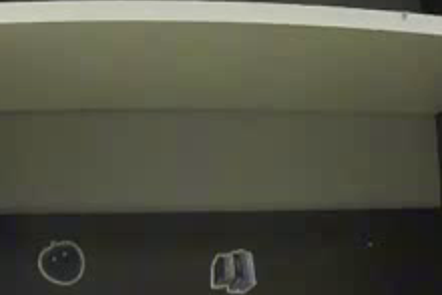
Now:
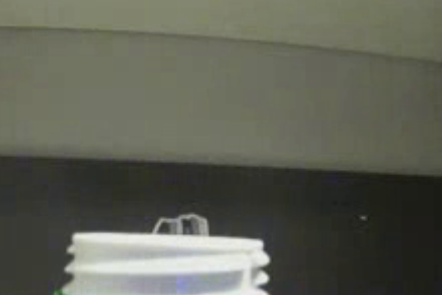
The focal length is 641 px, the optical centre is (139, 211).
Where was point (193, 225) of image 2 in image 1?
[242, 259]
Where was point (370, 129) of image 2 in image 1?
[375, 173]
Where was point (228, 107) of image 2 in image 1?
[263, 165]
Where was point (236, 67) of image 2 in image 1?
[268, 133]
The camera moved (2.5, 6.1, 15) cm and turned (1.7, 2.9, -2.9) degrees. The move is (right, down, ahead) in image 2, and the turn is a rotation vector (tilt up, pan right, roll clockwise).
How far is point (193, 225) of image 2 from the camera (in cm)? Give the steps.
Same point in image 1: (242, 259)
Lens distortion: too large to triangulate
Estimated depth: about 45.2 cm
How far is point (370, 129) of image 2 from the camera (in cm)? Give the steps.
Same point in image 1: (375, 173)
Lens distortion: too large to triangulate
Estimated depth: about 47.9 cm
